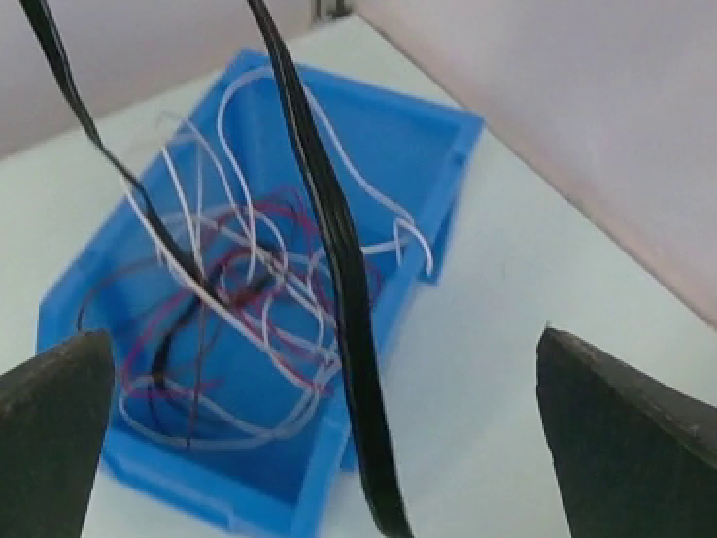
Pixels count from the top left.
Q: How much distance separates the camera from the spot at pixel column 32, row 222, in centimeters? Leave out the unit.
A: 51.1
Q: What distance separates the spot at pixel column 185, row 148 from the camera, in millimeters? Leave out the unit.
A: 413
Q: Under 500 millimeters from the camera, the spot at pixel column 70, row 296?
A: Yes
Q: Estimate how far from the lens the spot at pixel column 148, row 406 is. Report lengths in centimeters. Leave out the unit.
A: 42.6
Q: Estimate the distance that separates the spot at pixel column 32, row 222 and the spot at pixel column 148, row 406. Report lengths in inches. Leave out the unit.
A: 6.9
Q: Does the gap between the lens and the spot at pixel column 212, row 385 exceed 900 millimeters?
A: No
